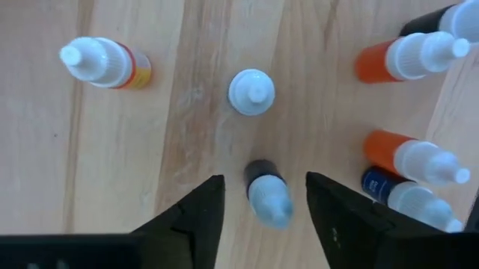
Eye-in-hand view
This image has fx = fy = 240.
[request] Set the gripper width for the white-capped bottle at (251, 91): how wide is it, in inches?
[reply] 0.7
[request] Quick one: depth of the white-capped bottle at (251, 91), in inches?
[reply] 3.1
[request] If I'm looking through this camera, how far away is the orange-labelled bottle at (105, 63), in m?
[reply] 0.079
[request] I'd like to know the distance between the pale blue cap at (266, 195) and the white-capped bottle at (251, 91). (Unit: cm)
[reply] 3.8
